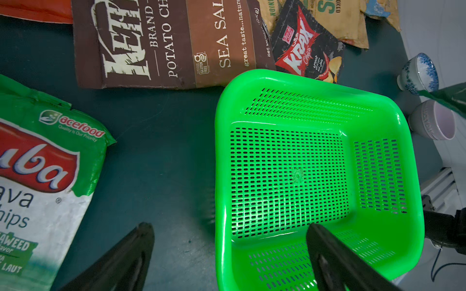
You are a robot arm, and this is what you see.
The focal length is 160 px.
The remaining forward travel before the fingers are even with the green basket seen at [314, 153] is 8.6 in.
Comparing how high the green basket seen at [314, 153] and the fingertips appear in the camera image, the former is higher.
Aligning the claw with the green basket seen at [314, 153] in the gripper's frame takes 6.6 in to the right and 3.1 in down.
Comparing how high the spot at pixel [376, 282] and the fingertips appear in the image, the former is lower.
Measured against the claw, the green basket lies right.
